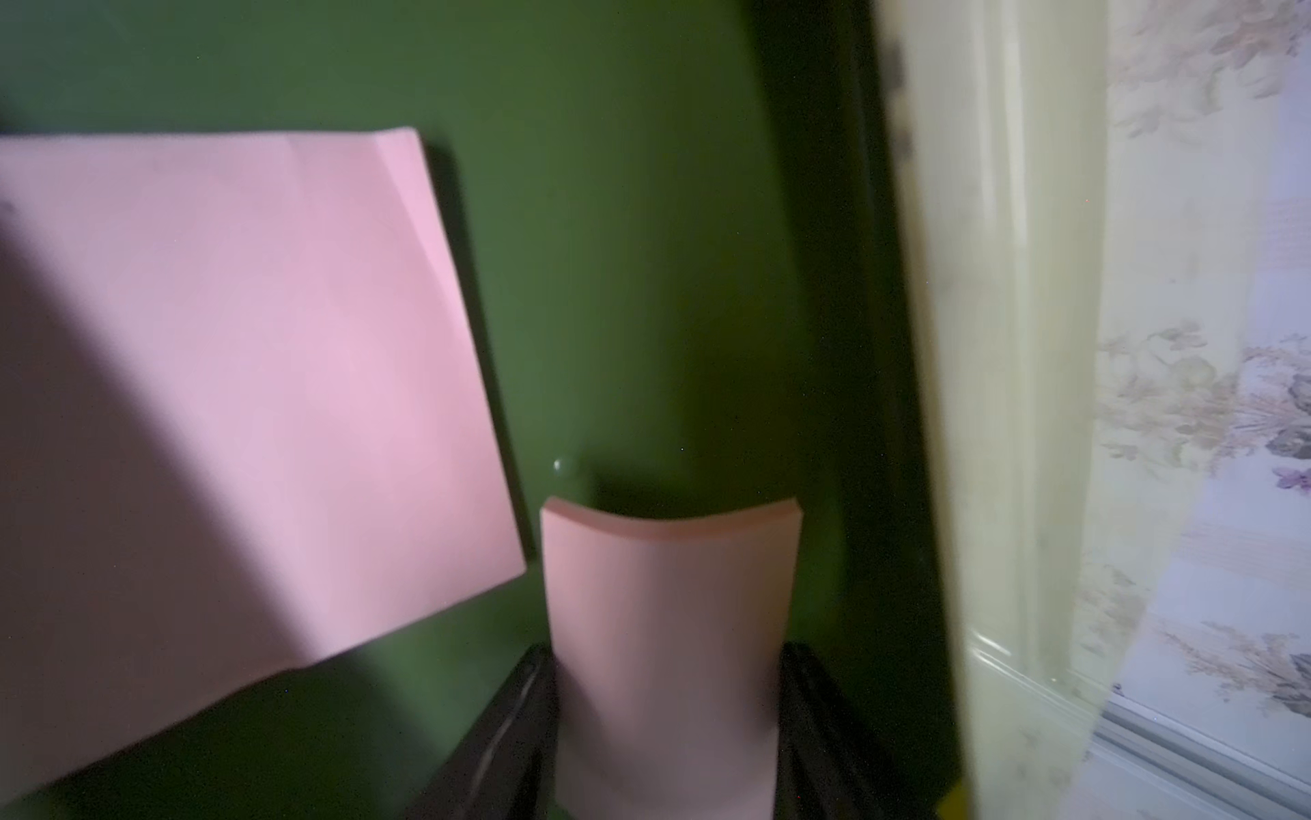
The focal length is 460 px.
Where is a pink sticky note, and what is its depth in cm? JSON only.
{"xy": [257, 497], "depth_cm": 7.3}
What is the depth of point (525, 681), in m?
0.082
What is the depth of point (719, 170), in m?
0.104
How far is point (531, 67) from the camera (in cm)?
8.0
